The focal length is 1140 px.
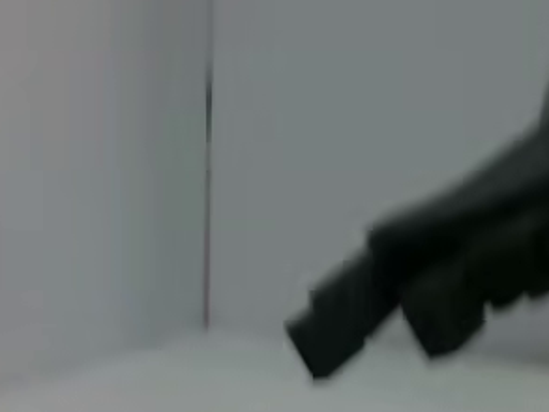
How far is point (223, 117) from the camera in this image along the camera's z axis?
890 mm

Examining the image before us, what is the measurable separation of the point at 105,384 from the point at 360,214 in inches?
9.44

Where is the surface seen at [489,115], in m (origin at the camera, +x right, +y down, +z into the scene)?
(0.151, -0.064, 0.808)

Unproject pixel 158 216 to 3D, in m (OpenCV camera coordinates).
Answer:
(-0.086, 0.008, 0.839)

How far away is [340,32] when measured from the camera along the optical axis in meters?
0.846

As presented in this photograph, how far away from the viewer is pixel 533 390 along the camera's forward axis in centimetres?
73.0

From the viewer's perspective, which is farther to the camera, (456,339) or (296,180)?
(296,180)

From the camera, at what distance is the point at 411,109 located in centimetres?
83.0

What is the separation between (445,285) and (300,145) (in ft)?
1.727

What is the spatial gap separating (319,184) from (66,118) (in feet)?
0.699

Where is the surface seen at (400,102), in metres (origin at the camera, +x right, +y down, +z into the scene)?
(0.091, -0.075, 0.833)

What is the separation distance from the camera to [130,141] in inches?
31.56

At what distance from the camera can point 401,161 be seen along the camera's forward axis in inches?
32.95

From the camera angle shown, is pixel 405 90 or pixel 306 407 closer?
pixel 306 407

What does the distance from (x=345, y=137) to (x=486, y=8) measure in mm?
136

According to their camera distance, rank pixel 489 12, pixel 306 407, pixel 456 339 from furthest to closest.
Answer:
pixel 489 12 > pixel 306 407 > pixel 456 339

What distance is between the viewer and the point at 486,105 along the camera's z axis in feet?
2.654

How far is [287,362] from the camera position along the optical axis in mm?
795

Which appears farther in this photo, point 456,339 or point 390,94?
point 390,94

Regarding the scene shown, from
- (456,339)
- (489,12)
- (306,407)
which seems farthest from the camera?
(489,12)

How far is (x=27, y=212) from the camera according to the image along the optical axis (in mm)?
708

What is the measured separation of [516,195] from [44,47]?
42.7 cm

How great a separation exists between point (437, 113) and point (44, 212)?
29.0 cm
